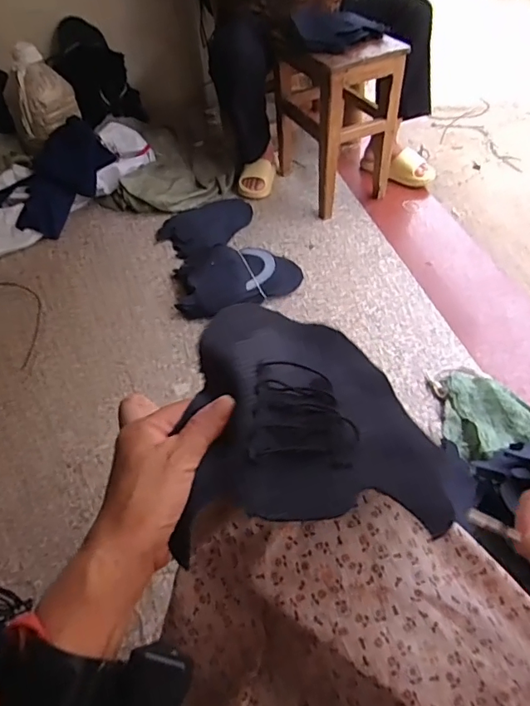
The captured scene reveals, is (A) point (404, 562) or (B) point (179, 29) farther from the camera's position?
(B) point (179, 29)

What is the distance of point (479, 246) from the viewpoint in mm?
1351

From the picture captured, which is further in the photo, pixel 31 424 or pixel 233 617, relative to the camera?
pixel 31 424

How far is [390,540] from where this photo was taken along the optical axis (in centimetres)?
33.8

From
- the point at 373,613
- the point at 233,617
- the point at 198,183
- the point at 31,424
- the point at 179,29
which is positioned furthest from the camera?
the point at 179,29

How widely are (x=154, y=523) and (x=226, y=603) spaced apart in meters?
0.12

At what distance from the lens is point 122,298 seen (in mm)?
1287

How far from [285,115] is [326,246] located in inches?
16.68

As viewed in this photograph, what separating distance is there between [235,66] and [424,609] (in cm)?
144.1

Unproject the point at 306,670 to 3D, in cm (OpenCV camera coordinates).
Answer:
(2.8, 21.2, 34.2)

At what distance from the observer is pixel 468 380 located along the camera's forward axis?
3.365 feet

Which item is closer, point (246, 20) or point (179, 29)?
point (246, 20)

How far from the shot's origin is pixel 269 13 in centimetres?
135.3

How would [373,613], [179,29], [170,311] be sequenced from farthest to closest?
[179,29], [170,311], [373,613]

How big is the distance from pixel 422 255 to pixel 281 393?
1.16 meters

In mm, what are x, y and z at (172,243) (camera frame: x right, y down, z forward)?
(-264, -311, 1416)

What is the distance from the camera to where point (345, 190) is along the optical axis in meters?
1.54

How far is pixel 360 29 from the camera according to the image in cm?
125.4

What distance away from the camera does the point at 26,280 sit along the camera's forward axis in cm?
134.6

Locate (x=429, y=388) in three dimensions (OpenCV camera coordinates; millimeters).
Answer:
(341, 72, 1046)

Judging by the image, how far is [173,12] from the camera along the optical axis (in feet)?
6.12

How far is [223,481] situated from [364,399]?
0.13 meters

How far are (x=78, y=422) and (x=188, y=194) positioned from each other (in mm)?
818
